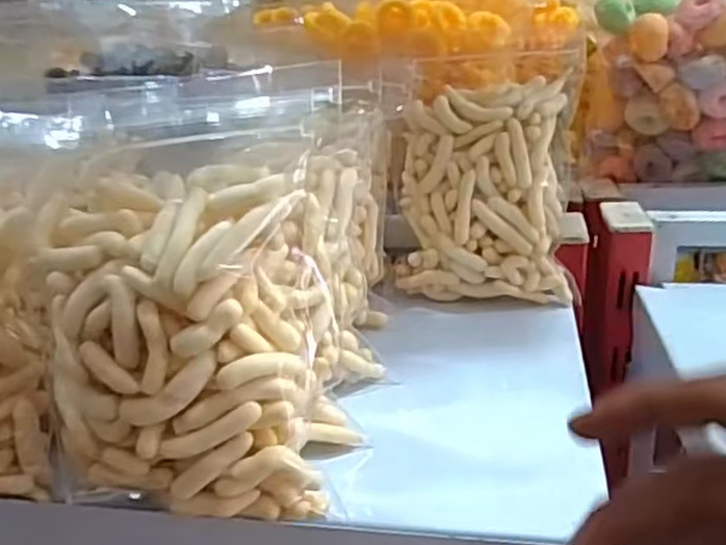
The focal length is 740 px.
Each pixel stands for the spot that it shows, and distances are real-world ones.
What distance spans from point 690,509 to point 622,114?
1.434 ft

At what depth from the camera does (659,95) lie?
0.57 meters

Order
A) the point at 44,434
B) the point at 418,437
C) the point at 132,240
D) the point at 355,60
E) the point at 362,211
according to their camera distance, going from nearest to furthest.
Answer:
the point at 132,240 → the point at 44,434 → the point at 418,437 → the point at 362,211 → the point at 355,60

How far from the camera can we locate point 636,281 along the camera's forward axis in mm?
527

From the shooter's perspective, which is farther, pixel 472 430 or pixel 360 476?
pixel 472 430

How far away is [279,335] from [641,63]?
1.321 feet

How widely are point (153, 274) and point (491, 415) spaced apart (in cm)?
19.3

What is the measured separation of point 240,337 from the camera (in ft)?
0.95

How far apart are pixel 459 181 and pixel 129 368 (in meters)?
0.27

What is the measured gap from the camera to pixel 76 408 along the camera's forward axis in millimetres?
304

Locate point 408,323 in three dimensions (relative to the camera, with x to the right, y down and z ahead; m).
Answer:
(0.030, 0.034, 0.486)

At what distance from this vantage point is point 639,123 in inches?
23.53

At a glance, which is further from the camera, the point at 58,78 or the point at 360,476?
the point at 58,78

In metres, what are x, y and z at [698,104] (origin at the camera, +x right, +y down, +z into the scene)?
(0.255, -0.128, 0.562)

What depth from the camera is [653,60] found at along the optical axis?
21.77 inches

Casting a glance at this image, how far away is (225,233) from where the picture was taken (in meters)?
0.29

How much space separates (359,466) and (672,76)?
39.9 centimetres

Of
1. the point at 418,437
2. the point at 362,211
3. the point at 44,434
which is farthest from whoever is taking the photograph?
the point at 362,211

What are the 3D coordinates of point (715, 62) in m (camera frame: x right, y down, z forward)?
(0.255, -0.152, 0.536)

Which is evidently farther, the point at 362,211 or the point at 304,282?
the point at 362,211

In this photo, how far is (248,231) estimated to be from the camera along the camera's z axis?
0.29 m

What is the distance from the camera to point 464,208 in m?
0.48

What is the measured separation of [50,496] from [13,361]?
0.06m
